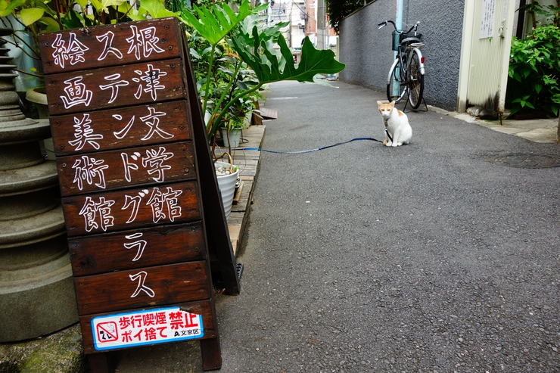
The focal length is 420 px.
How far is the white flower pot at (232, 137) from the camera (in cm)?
530.1
